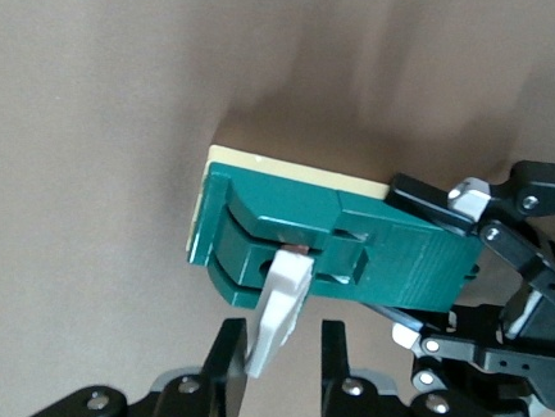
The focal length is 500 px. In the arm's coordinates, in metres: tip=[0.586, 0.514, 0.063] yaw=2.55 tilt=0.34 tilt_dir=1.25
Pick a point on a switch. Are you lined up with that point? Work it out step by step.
Switch: pixel (330, 239)
Going straight down, the gripper lands at: (287, 349)
Error right in the picture ≈ 0.019 m
Error up in the picture ≈ 0.020 m
Picture right, in the arm's axes = (cos(yaw), sin(yaw)) = (cos(2.55), sin(2.55)) = (-0.830, 0.558)
Picture up, in the arm's axes = (-sin(yaw), cos(yaw)) = (-0.558, -0.830)
Move = error right × picture right + error up × picture up = 0.019 × (-0.830, 0.558) + 0.020 × (-0.558, -0.830) = (-0.027, -0.006) m
New position = tip + move = (0.586, 0.514) + (-0.027, -0.006) = (0.559, 0.508) m
Distance to move = √((-0.027)² + (-0.006)²) = 0.028 m
Lined up (within 0.02 m)? 0.028 ≥ 0.02, so no
